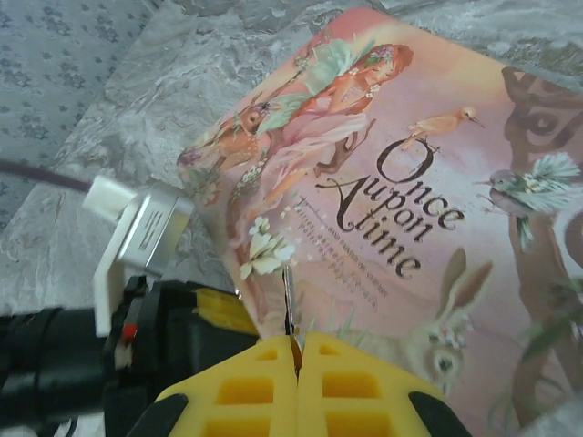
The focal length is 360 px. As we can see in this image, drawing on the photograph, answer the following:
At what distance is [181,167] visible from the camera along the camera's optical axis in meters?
0.26

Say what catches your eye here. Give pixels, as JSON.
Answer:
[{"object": "key", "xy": [289, 305]}]

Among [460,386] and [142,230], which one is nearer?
[460,386]

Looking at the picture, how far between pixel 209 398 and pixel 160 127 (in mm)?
464

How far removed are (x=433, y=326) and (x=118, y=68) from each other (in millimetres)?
689

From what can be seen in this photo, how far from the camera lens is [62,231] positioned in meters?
0.47

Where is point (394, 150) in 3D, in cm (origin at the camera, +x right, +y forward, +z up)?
(5.2, 18.2, 3.5)

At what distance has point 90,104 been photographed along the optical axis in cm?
67.7

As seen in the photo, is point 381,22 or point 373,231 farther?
point 381,22

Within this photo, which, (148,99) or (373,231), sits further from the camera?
(148,99)

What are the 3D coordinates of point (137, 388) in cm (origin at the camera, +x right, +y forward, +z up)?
(-6.9, 15.6, -7.5)

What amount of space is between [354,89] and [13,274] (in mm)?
512

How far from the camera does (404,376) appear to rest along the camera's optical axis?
2.64 inches

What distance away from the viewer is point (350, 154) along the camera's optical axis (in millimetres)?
195

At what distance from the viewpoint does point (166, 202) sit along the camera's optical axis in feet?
0.57

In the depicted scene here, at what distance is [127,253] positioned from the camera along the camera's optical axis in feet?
0.56

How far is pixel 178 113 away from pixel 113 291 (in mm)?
347

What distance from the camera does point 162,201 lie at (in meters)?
0.17
